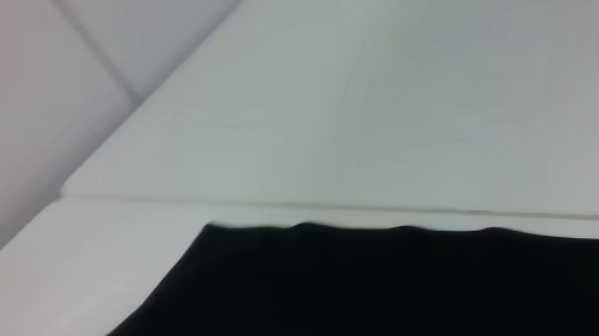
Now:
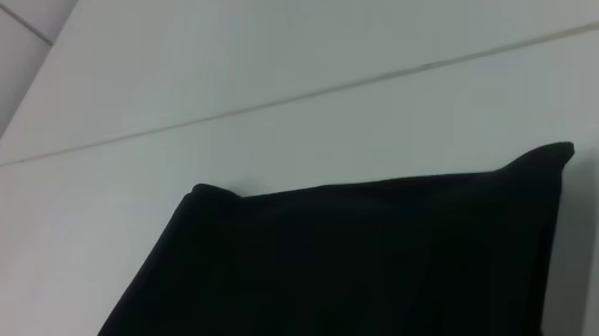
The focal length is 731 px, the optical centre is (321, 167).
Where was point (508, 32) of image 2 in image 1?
[553, 201]
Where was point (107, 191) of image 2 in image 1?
[163, 244]
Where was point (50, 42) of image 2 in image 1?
[141, 99]
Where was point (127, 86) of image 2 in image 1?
[204, 156]
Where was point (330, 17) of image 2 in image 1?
[401, 146]
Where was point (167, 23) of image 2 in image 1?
[254, 112]
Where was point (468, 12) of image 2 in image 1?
[523, 175]
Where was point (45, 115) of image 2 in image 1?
[122, 162]
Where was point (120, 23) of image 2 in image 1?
[210, 100]
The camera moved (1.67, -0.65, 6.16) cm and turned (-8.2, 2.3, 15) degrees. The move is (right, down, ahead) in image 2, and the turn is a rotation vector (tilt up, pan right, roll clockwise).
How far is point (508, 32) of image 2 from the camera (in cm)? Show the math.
In image 1: (553, 201)
Lens distortion: small
With the camera's turn undone = (553, 201) rotated by (8.2, -2.3, -15) degrees = (511, 40)
Parallax in y = 40 - 32 = 8 px, too small to triangulate
Depth by eye ≈ 40.2 cm
